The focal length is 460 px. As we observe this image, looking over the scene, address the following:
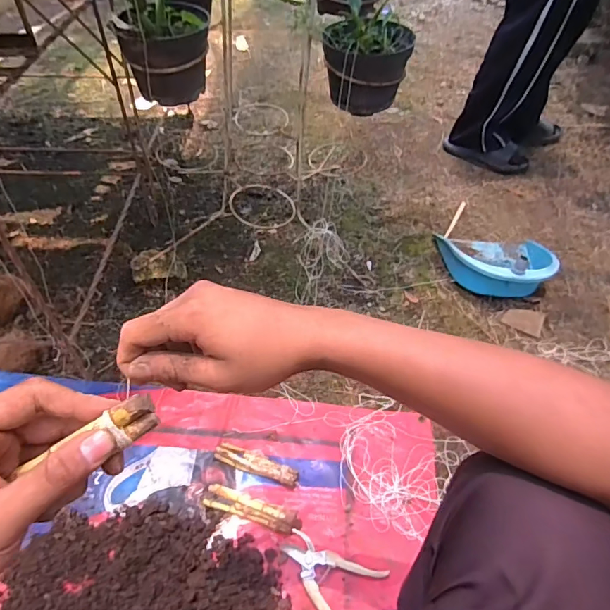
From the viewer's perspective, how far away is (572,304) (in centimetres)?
107.3

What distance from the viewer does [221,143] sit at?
1442 mm

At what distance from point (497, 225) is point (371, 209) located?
0.352 metres

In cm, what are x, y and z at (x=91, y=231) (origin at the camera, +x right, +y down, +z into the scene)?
(-53.4, -18.3, 114.7)

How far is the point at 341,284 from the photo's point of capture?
3.535 feet

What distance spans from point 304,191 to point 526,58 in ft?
2.275

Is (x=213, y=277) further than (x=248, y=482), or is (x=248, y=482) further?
(x=213, y=277)

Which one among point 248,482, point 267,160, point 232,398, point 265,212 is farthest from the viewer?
point 267,160

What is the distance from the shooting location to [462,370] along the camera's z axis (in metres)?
0.306

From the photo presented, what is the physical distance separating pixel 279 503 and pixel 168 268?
56.6 centimetres

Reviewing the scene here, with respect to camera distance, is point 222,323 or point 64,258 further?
point 64,258

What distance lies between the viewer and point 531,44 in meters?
1.254

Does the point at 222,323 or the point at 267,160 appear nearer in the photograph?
the point at 222,323

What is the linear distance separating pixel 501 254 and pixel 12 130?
154.5cm

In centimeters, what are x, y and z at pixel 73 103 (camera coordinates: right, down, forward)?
(-83.2, -72.3, 166.1)

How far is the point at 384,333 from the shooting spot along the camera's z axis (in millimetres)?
319

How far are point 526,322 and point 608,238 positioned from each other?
469 millimetres

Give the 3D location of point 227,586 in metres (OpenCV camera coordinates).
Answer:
(-0.109, 0.394, 0.634)

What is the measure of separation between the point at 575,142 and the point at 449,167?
0.535 meters

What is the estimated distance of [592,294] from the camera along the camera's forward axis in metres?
1.103

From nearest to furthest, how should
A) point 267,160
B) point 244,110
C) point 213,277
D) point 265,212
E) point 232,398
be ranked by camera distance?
point 232,398 → point 213,277 → point 265,212 → point 267,160 → point 244,110

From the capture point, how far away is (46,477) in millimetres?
231

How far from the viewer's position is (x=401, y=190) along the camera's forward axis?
4.467 ft
